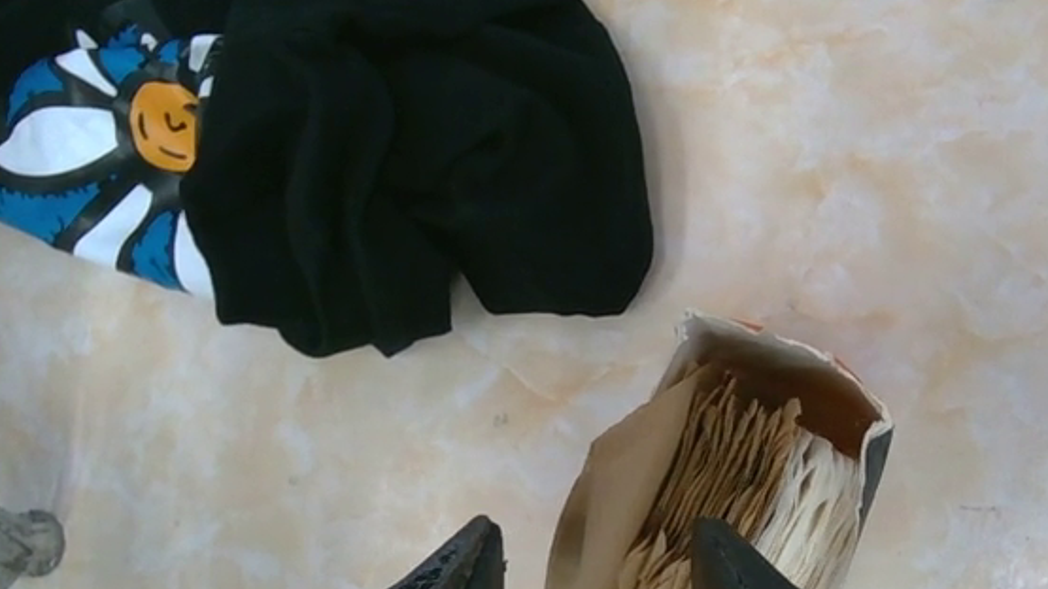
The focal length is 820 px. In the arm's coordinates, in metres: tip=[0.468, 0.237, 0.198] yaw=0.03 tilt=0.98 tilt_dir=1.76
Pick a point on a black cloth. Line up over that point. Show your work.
Black cloth: pixel (401, 102)
Where the gripper would land: (654, 522)
Offset right in the image ≈ -0.099 m
Offset up in the image ≈ 0.143 m
Image right, in the arm's axes = (cos(yaw), sin(yaw)) = (cos(0.03), sin(0.03)) = (1.000, 0.030)
Image up, in the arm's axes = (-sin(yaw), cos(yaw)) = (-0.030, 1.000)
Move = offset right × image right + offset up × image up = -0.099 × (1.000, 0.030) + 0.143 × (-0.030, 1.000) = (-0.103, 0.140) m
Goal = tip + move = (0.468, 0.237) + (-0.103, 0.140) = (0.365, 0.377) m
Distance to move = √((-0.103)² + 0.140²) = 0.174 m
Already lined up (within 0.02 m)? 0.174 ≥ 0.02, so no
